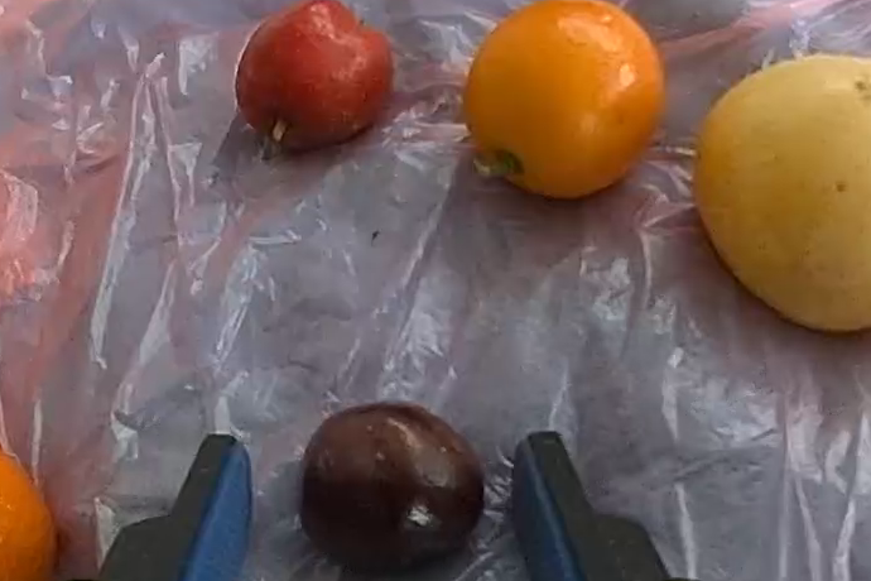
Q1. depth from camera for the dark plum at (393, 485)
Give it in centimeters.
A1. about 10.8 cm

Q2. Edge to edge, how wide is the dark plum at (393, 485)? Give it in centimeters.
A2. about 2.8 cm

